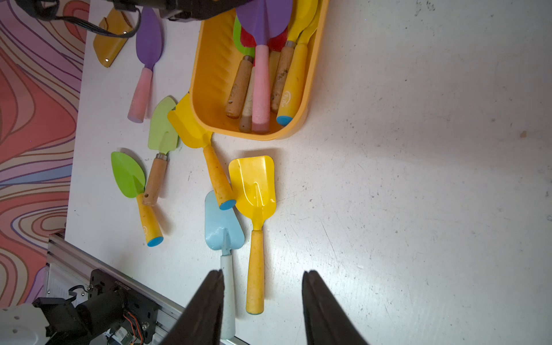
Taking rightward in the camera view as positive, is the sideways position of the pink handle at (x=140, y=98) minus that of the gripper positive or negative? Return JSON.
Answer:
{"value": "negative"}
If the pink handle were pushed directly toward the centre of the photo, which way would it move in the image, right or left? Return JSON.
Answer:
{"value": "right"}
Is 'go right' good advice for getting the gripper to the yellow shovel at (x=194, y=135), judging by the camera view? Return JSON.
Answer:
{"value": "no"}
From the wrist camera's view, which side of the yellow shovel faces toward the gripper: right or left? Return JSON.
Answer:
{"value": "right"}
